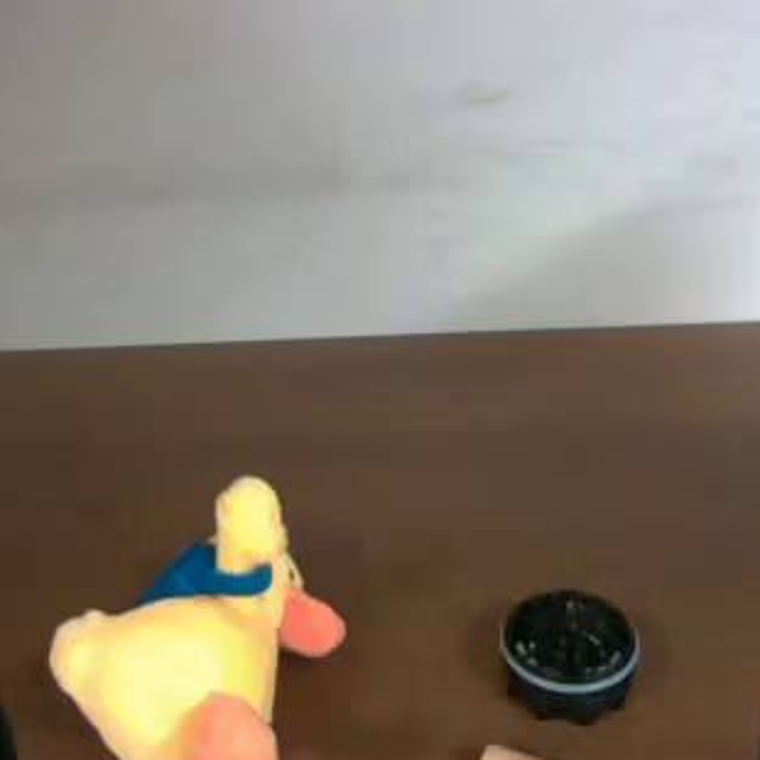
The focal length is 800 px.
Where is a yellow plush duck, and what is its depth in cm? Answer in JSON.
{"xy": [163, 670], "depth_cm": 26.6}
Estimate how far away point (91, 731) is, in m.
0.320
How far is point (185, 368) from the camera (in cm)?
62.6
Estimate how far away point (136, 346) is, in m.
0.677
